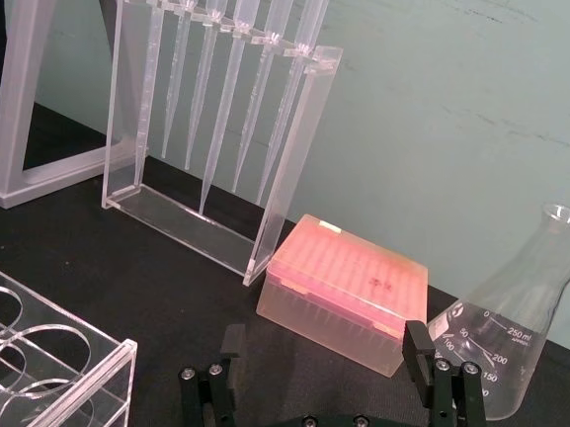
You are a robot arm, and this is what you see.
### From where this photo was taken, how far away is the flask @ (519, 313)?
24.5 centimeters

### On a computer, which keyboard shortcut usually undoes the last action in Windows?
Ctrl+Z

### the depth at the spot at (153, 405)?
21.9 centimeters

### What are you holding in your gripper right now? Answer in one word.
Nothing

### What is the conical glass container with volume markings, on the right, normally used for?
It is used for holding, mixing and roughly measuring liquids in a lab.

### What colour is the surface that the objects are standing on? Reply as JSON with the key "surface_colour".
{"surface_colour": "black"}

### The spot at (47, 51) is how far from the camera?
82.7 centimeters

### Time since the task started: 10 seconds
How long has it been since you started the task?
10 seconds

